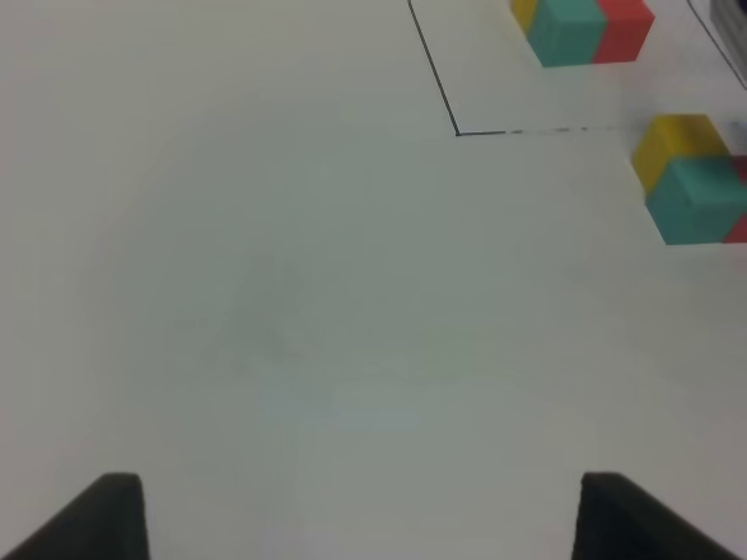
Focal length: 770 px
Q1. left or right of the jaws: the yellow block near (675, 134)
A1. right

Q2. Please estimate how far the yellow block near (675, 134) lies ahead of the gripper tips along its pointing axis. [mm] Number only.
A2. 391

